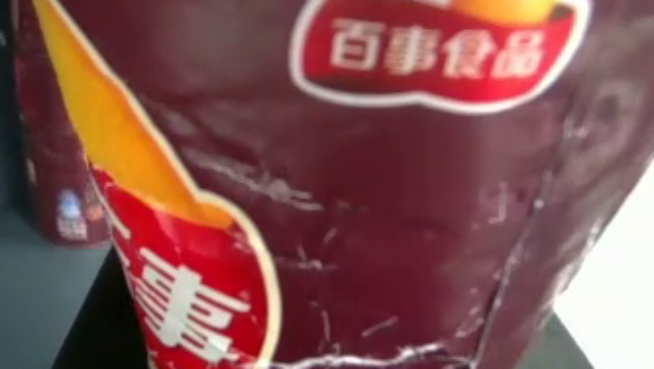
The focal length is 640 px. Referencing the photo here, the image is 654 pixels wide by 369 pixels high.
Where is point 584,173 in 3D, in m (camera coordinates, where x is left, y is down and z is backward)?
(-0.018, -0.001, -0.048)

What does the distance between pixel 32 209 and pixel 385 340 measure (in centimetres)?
39.1

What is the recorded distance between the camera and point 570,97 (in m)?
0.043

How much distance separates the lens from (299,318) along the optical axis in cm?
5.4

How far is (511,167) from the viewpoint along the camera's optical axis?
0.045 metres

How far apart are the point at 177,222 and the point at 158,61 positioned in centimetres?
1.4

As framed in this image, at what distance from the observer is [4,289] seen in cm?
34.8

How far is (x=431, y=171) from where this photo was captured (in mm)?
45

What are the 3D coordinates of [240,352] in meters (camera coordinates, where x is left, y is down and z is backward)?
(0.008, 0.015, -0.057)

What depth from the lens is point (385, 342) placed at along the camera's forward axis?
56 mm

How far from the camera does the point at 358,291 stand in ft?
0.170

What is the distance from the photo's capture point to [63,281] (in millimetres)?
362

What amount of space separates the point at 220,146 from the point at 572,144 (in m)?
0.024

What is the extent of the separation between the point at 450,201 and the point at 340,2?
17 mm

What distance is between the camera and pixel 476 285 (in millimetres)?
53

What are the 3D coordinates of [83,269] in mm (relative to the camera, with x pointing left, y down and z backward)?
(145, 52, -371)

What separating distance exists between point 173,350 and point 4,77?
0.343 meters
